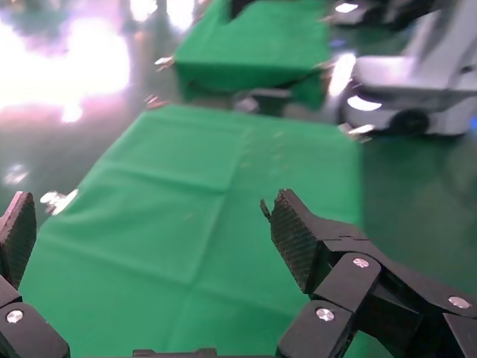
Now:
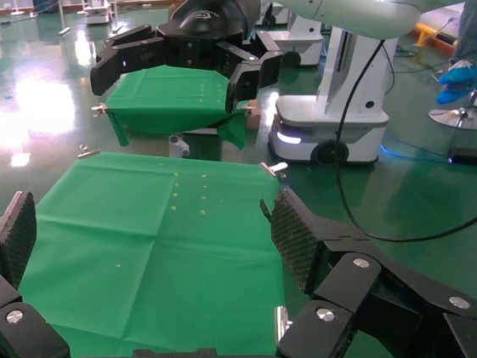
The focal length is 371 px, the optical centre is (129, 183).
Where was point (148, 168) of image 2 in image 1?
[217, 123]
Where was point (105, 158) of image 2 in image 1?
[174, 111]
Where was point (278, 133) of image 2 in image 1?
[351, 98]
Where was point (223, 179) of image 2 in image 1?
[298, 139]
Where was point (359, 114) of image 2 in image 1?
[452, 80]
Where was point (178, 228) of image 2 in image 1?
[249, 184]
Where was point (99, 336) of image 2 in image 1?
[170, 281]
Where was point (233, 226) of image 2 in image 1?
[308, 187]
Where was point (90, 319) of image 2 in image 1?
[160, 264]
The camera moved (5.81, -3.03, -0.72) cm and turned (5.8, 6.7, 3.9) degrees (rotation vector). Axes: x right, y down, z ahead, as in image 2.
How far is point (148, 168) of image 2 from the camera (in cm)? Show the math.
In image 1: (217, 123)
Lens distortion: small
Corrected for the turn = (217, 123) rotated by (-5.8, -6.7, -3.9) degrees = (169, 158)
Parallax in x = 169 − 148 = 21 px
Pixels from centre = 169 − 129 = 40 px
Depth = (focal length × move right − pixels from centre × move ahead) ÷ parallax = (371 × 5.81 − 40 × (-0.72)) ÷ 21 = (2155.51 − (-28.8)) ÷ 21 = 2184.31 ÷ 21 = 104.0 cm
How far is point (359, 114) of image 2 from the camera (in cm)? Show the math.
In image 1: (452, 80)
Lens distortion: small
Corrected for the turn = (452, 80) rotated by (-5.8, -6.7, -3.9) degrees = (371, 109)
Parallax in x = 371 − 359 = 12 px
Pixels from centre = 371 − 129 = 242 px
Depth = (focal length × move right − pixels from centre × move ahead) ÷ parallax = (371 × 5.81 − 242 × (-0.72)) ÷ 12 = (2155.51 − (-174.24)) ÷ 12 = 2329.75 ÷ 12 = 194.1 cm
